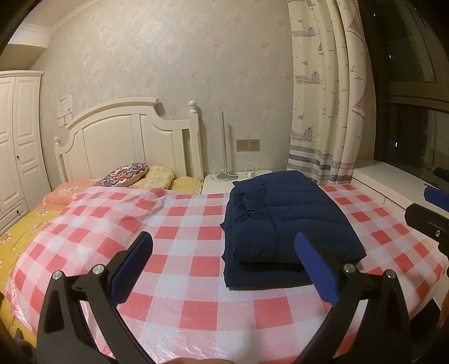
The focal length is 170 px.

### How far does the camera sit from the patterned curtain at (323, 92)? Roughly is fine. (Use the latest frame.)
Close to 767 millimeters.

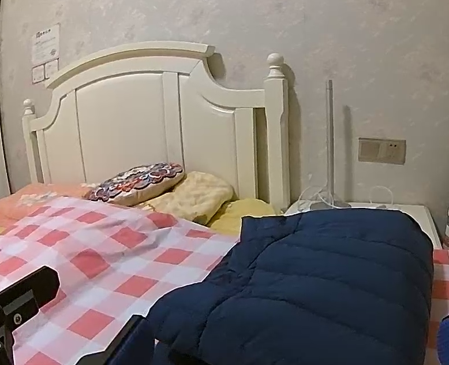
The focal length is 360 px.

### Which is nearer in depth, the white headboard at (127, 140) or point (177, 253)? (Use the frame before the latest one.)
It looks like point (177, 253) is nearer.

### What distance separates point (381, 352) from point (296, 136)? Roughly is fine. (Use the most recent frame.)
roughly 1137 millimeters

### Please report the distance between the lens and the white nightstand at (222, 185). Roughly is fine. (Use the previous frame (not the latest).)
Estimated at 1112 millimeters.

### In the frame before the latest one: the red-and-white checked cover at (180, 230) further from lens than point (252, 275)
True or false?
True.

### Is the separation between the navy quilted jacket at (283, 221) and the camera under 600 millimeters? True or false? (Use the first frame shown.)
True.

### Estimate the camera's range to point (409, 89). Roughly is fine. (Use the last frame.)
Its depth is about 1105 millimeters.

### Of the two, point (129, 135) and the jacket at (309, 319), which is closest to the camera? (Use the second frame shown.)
That would be the jacket at (309, 319).

